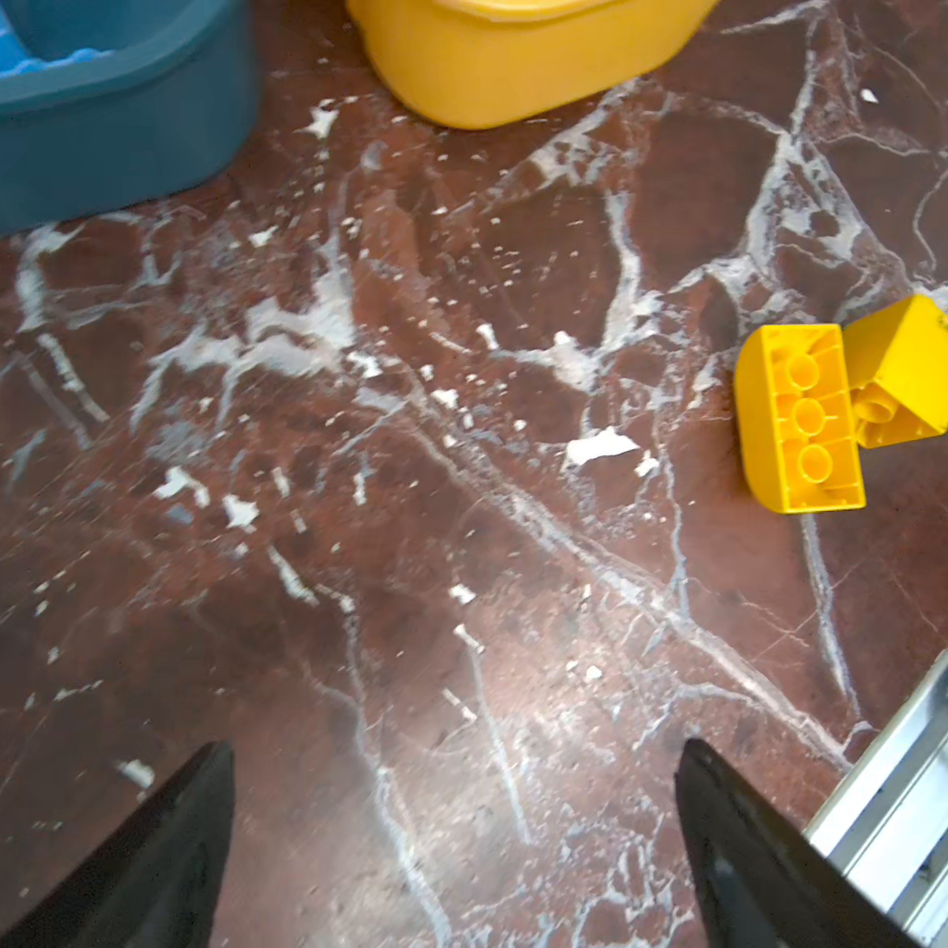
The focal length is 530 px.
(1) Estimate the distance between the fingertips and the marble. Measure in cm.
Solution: about 12.5cm
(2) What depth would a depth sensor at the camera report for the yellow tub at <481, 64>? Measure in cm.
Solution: about 16.8cm
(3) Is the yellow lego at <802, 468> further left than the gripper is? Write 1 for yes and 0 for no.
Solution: 0
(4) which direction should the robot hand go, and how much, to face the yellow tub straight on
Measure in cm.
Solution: right 1.1cm / up 12.0cm
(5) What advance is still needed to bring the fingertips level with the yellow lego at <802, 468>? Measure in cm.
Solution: about 10.8cm
